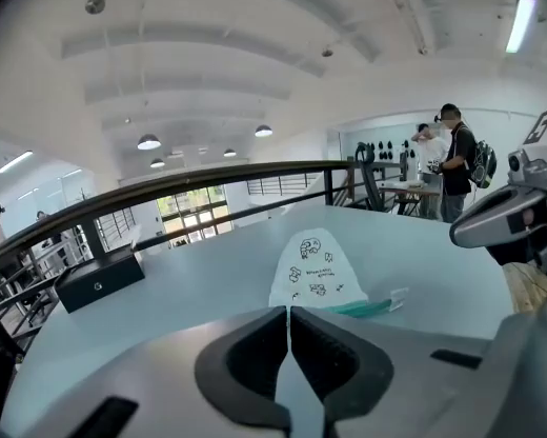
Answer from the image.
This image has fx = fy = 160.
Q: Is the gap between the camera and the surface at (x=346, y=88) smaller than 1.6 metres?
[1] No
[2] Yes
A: [1] No
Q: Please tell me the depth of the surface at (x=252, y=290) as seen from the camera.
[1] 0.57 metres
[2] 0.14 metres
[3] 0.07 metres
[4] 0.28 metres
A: [4] 0.28 metres
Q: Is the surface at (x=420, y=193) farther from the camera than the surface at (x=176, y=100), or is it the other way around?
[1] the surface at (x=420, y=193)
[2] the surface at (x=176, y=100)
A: [2] the surface at (x=176, y=100)
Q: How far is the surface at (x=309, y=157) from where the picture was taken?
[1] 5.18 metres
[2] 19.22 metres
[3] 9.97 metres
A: [1] 5.18 metres
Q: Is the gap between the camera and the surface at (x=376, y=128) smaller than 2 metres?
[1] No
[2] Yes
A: [1] No
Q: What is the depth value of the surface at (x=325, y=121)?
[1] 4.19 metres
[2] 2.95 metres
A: [1] 4.19 metres
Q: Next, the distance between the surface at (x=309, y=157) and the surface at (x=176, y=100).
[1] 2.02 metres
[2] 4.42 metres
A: [2] 4.42 metres
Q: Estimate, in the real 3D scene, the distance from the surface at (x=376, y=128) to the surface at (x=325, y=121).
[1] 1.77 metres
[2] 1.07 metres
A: [1] 1.77 metres
